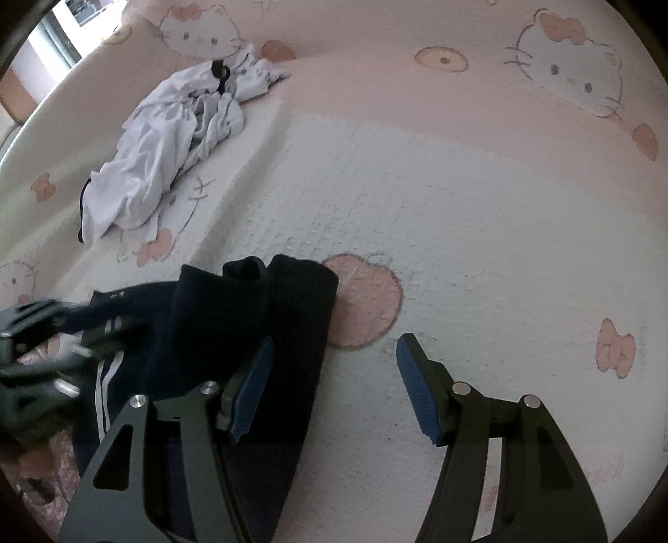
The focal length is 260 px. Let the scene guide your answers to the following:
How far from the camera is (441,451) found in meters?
0.099

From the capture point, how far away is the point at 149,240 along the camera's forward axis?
8.29 inches

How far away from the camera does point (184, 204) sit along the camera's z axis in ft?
0.708

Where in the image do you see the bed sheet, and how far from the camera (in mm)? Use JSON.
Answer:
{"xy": [459, 209], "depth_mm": 147}

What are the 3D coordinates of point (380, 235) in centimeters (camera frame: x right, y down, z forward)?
(2.7, -2.5, 15.3)

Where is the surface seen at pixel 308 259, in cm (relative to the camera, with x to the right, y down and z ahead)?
(-1.6, -1.1, 15.7)

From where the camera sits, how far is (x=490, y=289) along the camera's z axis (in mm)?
125

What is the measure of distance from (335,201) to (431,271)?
8.0cm

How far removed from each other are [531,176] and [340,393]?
20.2 centimetres

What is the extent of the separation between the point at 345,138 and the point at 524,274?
0.171 m

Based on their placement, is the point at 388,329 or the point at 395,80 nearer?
the point at 388,329

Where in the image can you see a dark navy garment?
[251, 326]

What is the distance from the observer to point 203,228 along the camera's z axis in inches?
7.62

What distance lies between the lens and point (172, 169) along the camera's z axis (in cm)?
21.5

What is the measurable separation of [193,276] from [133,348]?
0.083 meters

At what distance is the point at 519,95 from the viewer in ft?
0.591

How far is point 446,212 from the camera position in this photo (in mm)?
149

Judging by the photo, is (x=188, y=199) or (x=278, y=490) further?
(x=188, y=199)
